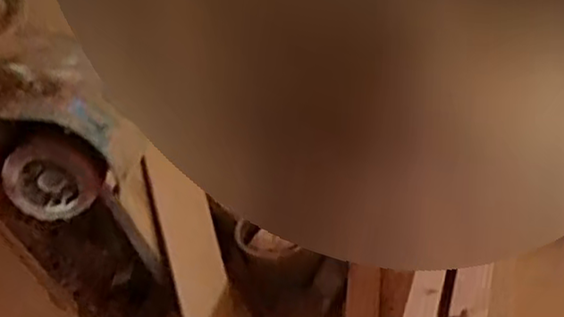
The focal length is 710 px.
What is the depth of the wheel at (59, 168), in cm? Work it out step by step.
Endpoints: (1, 174), (104, 174)
True size ≈ 13.3 cm
Size in pixels = 104 − 1 = 103 px
Distance from the camera = focal length × true size / size in pixels = 710 × 13.3 / 103 = 91.7 cm
